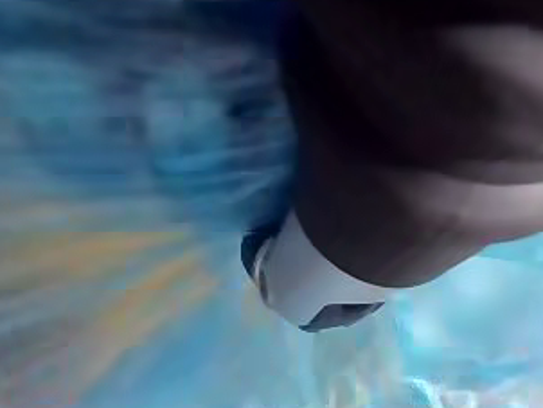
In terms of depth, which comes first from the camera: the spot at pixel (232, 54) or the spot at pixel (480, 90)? spot at pixel (480, 90)
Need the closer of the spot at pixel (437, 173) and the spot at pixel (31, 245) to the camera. spot at pixel (437, 173)
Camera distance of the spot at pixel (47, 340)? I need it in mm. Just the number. 146
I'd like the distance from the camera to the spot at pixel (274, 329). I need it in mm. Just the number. 139
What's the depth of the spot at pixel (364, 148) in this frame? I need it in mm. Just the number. 72
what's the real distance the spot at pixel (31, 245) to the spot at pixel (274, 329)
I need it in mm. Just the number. 64
